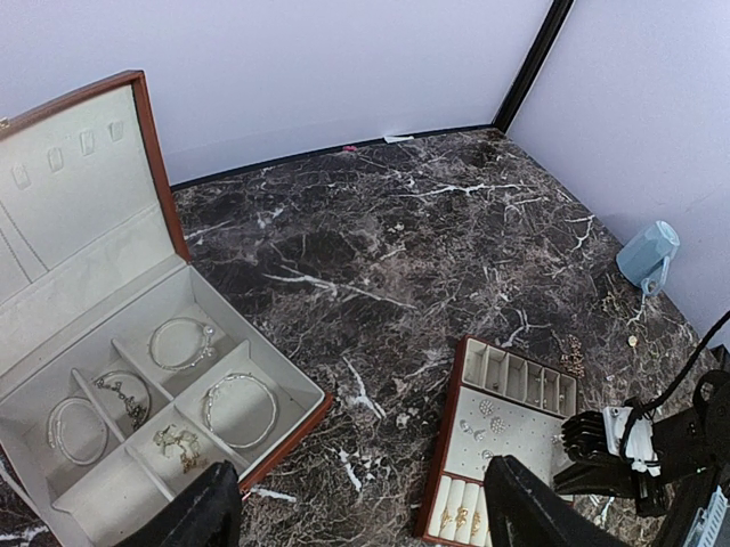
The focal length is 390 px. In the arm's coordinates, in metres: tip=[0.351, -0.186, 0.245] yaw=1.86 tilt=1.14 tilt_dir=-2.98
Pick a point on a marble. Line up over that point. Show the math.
Marble: at (371, 255)
Spot straight below the gripper: (290, 527)
Gap right in the picture ≈ 0.073 m
Gap up in the picture ≈ 0.299 m
Picture right, in the arm's axes = (cos(yaw), sin(yaw)) = (cos(1.86), sin(1.86)) = (-0.285, 0.958)
Picture up, in the arm's axes = (-sin(yaw), cos(yaw)) = (-0.958, -0.285)
Move = gap right * picture right + gap up * picture up = 0.073 * (-0.285, 0.958) + 0.299 * (-0.958, -0.285) = (-0.307, -0.015) m
New position = tip + move = (0.351, -0.186) + (-0.307, -0.015) = (0.044, -0.201) m
Length of the move = sqrt((-0.307)^2 + (-0.015)^2) = 0.307 m
Already lined up (within 0.02 m)? 0.307 >= 0.02, so no
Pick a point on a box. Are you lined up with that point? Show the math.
Box: at (97, 274)
Spot straight below the gripper: (290, 527)
Gap right in the picture ≈ -0.180 m
Gap up in the picture ≈ 0.158 m
Picture right, in the arm's axes = (cos(yaw), sin(yaw)) = (cos(1.86), sin(1.86)) = (-0.285, 0.958)
Picture up, in the arm's axes = (-sin(yaw), cos(yaw)) = (-0.958, -0.285)
Move = gap right * picture right + gap up * picture up = -0.180 * (-0.285, 0.958) + 0.158 * (-0.958, -0.285) = (-0.100, -0.217) m
New position = tip + move = (0.351, -0.186) + (-0.100, -0.217) = (0.251, -0.403) m
Length of the move = sqrt((-0.100)^2 + (-0.217)^2) = 0.239 m
Lined up (within 0.02 m)? 0.239 >= 0.02, so no
